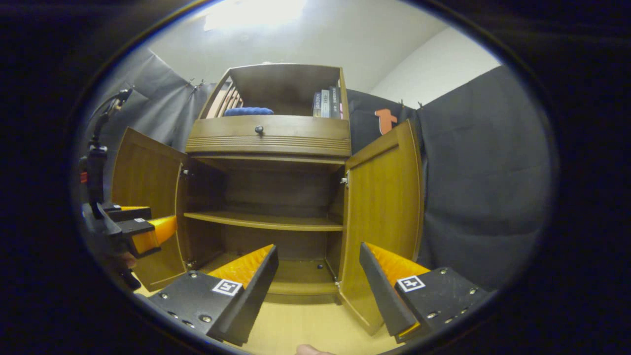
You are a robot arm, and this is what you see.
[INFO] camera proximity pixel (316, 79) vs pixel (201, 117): Pixel (201, 117)
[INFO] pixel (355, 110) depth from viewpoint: 96.5 cm
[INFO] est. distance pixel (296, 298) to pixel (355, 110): 121.6 cm
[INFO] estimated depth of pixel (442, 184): 79.7 cm
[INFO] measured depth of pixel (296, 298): 41.6 cm
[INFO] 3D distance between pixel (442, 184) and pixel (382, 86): 196.8 cm
